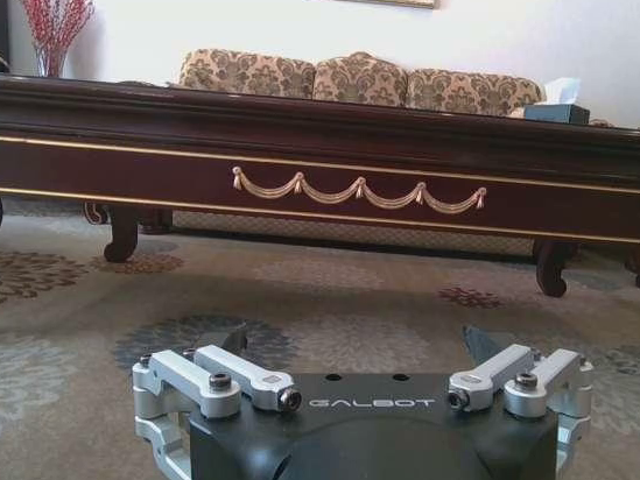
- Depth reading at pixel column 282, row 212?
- 0.82 metres
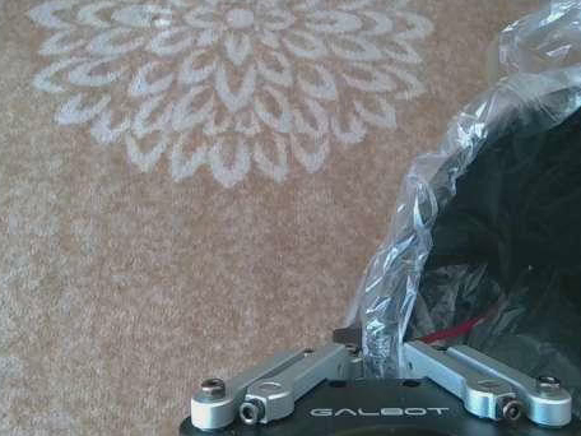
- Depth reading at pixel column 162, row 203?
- 0.49 metres
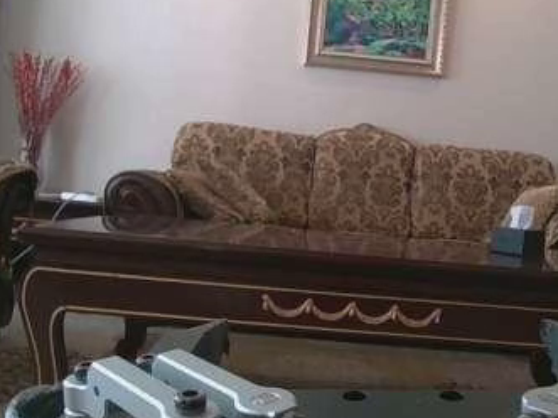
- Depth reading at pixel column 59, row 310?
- 1.72 metres
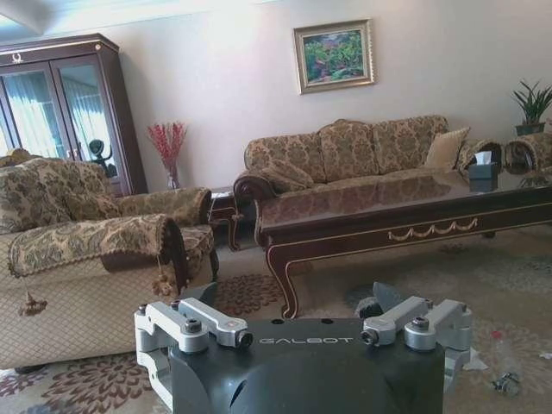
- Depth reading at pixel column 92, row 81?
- 3.09 metres
